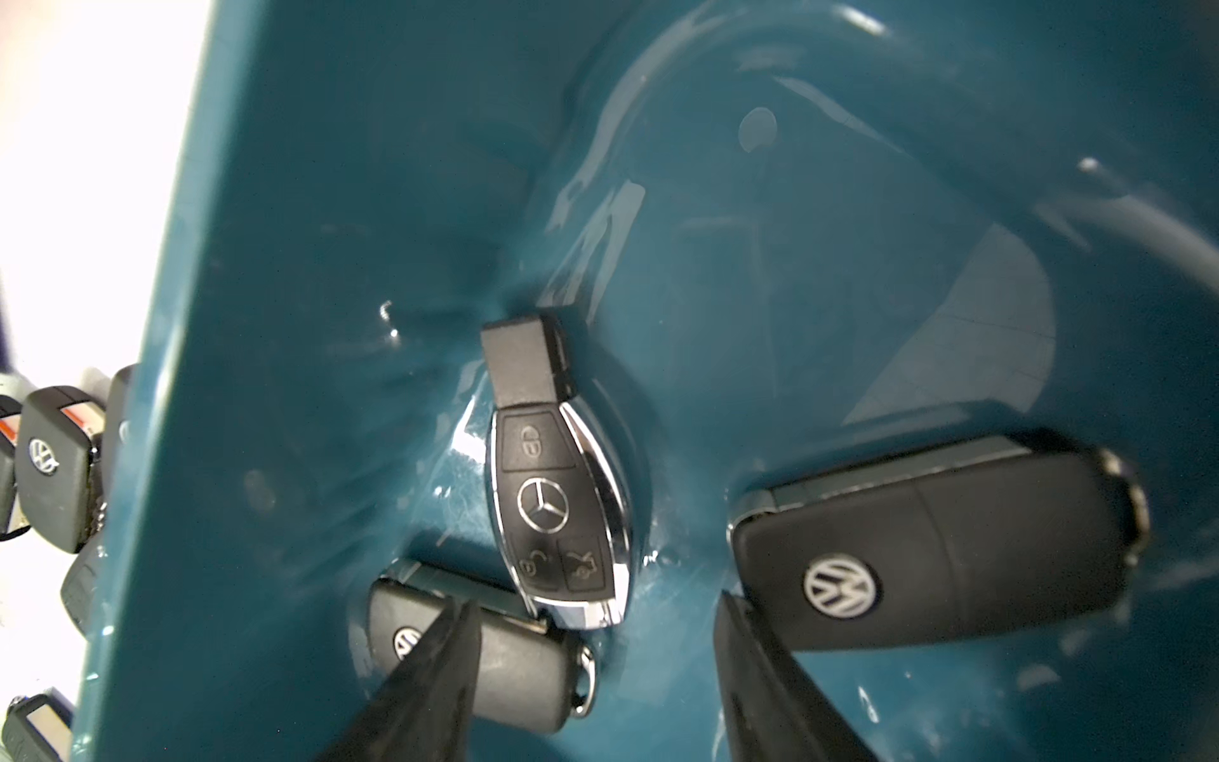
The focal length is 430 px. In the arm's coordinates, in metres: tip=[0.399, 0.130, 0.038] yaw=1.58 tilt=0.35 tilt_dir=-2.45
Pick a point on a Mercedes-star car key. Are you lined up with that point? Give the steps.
Mercedes-star car key: pixel (554, 515)
Spot straight below the gripper: (603, 598)
Offset right in the picture ≈ -0.012 m
Offset up in the picture ≈ 0.019 m
Picture right, in the arm's axes = (cos(yaw), sin(yaw)) = (cos(1.58), sin(1.58)) = (-0.009, 1.000)
Picture up, in the arm's axes = (-sin(yaw), cos(yaw)) = (-1.000, -0.009)
Move = offset right * picture right + offset up * picture up = -0.012 * (-0.009, 1.000) + 0.019 * (-1.000, -0.009) = (-0.019, -0.012) m
Goal = tip + move = (0.399, 0.130) + (-0.019, -0.012) = (0.380, 0.118) m
Length of the move = sqrt((-0.019)^2 + (-0.012)^2) = 0.022 m
Lined up (within 0.02 m)? 0.022 >= 0.02, so no
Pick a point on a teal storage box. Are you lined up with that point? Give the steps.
Teal storage box: pixel (264, 264)
Spot straight below the gripper: (603, 598)
Offset right in the picture ≈ -0.036 m
Offset up in the picture ≈ 0.071 m
Picture right, in the arm's axes = (cos(yaw), sin(yaw)) = (cos(1.58), sin(1.58)) = (-0.009, 1.000)
Picture up, in the arm's axes = (-sin(yaw), cos(yaw)) = (-1.000, -0.009)
Move = offset right * picture right + offset up * picture up = -0.036 * (-0.009, 1.000) + 0.071 * (-1.000, -0.009) = (-0.071, -0.037) m
Goal = tip + move = (0.399, 0.130) + (-0.071, -0.037) = (0.328, 0.093) m
Length of the move = sqrt((-0.071)^2 + (-0.037)^2) = 0.080 m
Lined up (within 0.02 m)? 0.080 >= 0.02, so no
